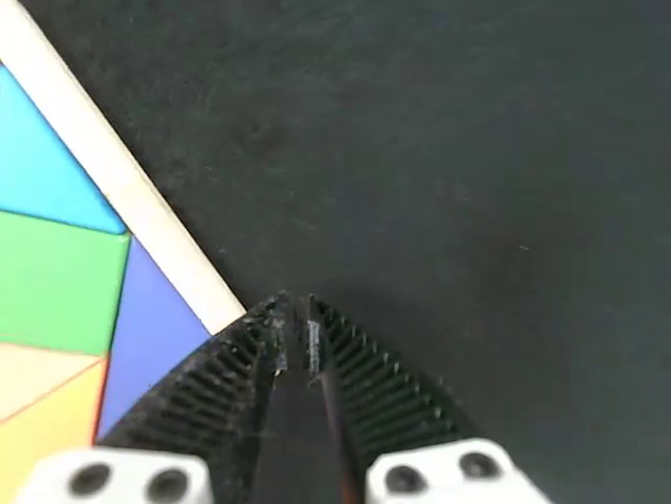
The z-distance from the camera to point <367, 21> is 14.6cm.
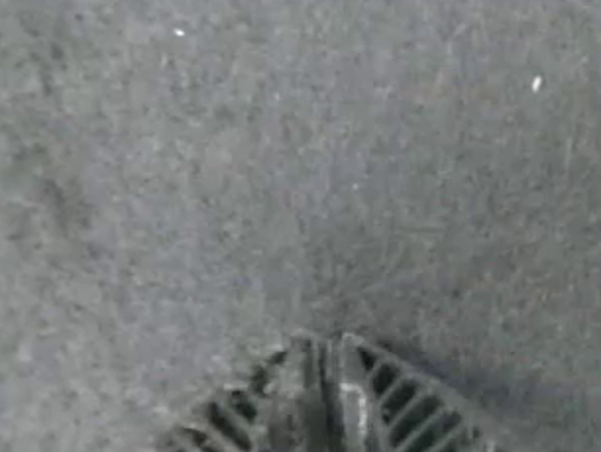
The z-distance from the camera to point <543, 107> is 11.7cm.
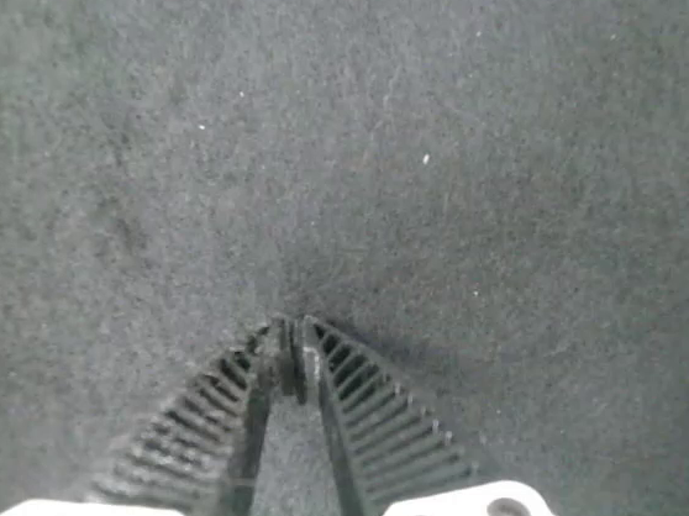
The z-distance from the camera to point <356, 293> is 12.3cm.
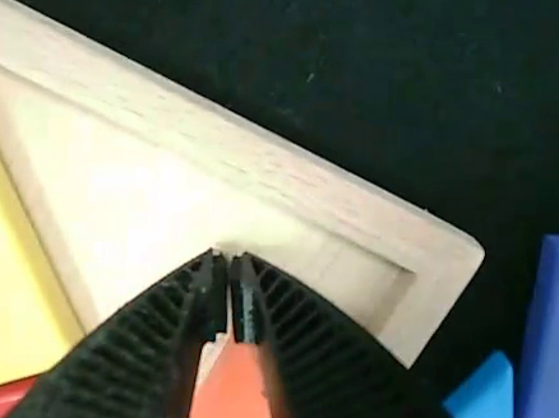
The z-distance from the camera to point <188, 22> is 10.9cm.
